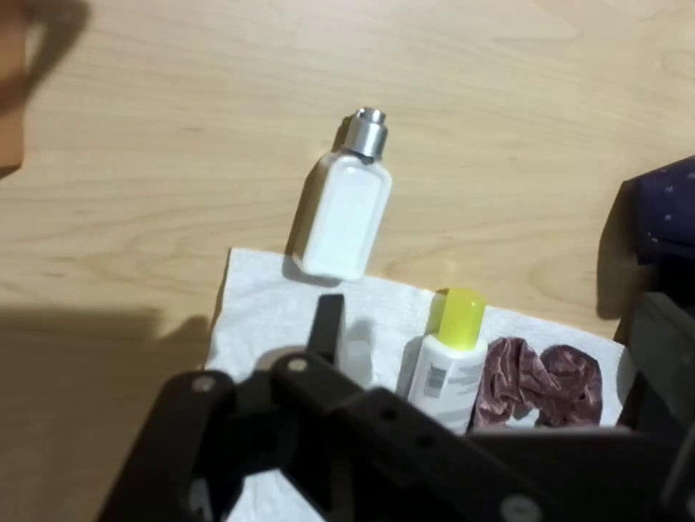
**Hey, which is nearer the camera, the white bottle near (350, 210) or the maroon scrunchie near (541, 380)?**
The white bottle

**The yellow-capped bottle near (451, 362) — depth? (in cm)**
Roughly 28.0 centimeters

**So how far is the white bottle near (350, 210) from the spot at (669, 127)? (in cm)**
Roughly 21.5 centimeters

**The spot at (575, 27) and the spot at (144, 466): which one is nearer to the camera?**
The spot at (144, 466)

